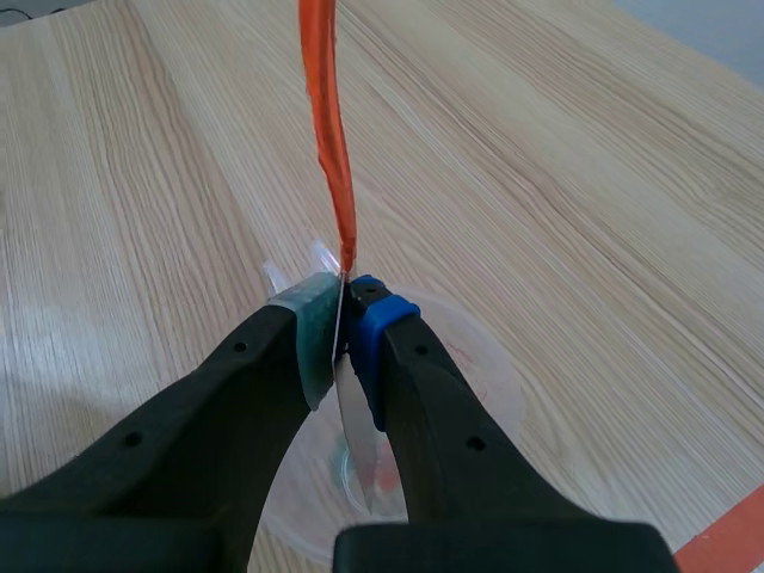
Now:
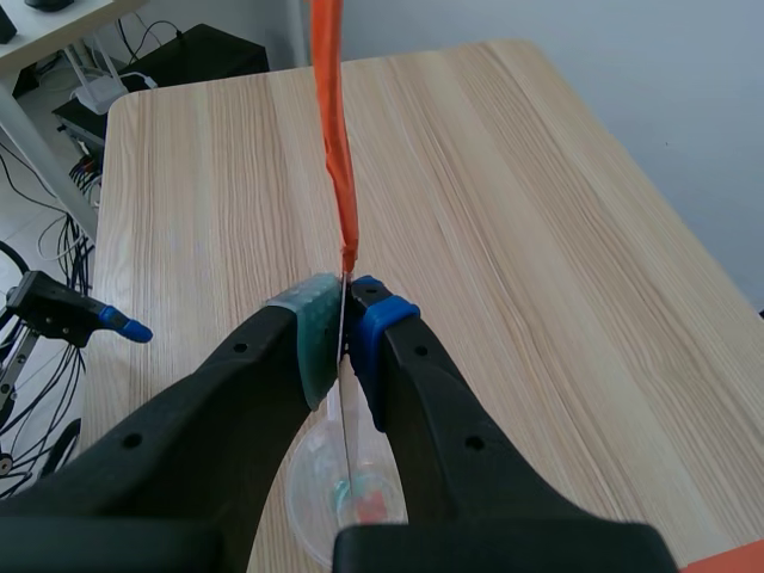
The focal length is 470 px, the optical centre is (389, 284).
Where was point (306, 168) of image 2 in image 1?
[204, 79]
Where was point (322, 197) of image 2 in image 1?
[232, 104]
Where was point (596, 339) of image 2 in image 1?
[623, 180]
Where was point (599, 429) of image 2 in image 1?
[667, 280]
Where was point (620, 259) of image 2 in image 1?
[619, 91]
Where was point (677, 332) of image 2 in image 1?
[717, 151]
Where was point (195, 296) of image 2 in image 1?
[80, 253]
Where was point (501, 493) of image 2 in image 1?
on the gripper
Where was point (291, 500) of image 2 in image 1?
hidden
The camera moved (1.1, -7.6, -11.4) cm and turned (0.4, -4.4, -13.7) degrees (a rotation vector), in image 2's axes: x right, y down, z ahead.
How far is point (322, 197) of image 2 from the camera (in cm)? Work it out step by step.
In image 1: (232, 104)
Lens distortion: small
Without the rotation = (232, 104) rotated by (-0.4, 4.4, 13.7) degrees = (316, 84)
Shift in y = 84 - 197 = -113 px
Pixels from centre = 84 - 284 = -200 px
Depth = (focal length * move down - pixels from centre * move ahead) / shift = (470 * (-7.6) - (-200) * (-11.4)) / (-113) = (-3572 - 2280) / (-113) = -5852 / (-113) = 51.8 cm
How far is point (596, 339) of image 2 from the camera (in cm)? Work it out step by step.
In image 1: (623, 180)
Lens distortion: small
Without the rotation = (623, 180) rotated by (-0.4, 4.4, 13.7) degrees = (688, 244)
Shift in y = 244 - 339 = -95 px
Pixels from centre = 244 - 284 = -40 px
Depth = (focal length * move down - pixels from centre * move ahead) / shift = (470 * (-7.6) - (-40) * (-11.4)) / (-95) = (-3572 - 456) / (-95) = -4028 / (-95) = 42.4 cm
